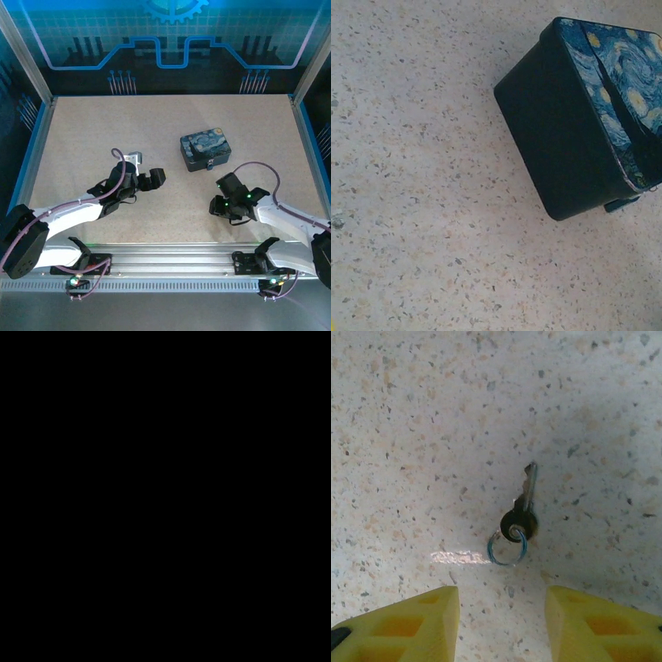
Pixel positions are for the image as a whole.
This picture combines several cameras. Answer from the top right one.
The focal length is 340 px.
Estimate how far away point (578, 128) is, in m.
0.22
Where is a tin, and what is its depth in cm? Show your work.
Position in the image: (607, 112)
Edge pixels: (555, 18), (639, 194)
Apparent size = sqrt((639 - 555)**2 + (194 - 18)**2) = 195 px
True size ~ 12.7 cm
Depth = focal length * true size / apparent size = 340 * 12.7 / 195 = 22.1 cm
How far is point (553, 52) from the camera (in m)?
0.22
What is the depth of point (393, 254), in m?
0.19
